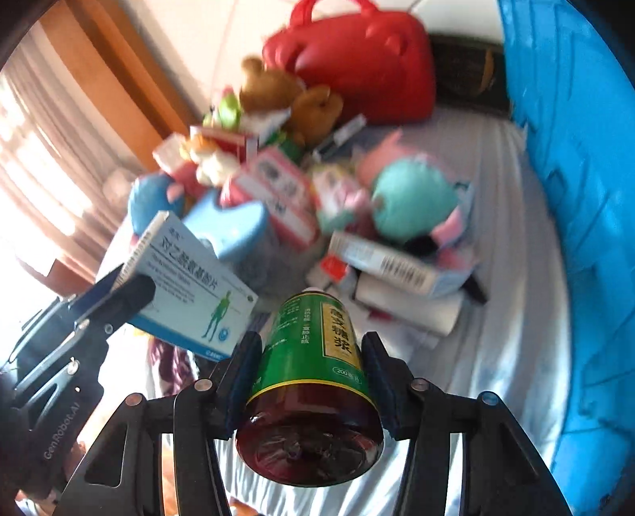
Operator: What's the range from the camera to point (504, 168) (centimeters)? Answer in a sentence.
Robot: It's 27.9 centimetres away.
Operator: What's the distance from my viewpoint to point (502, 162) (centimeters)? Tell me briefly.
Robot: About 28.6 centimetres from the camera.
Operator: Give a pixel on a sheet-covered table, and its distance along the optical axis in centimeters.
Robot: (505, 319), 18.7 centimetres
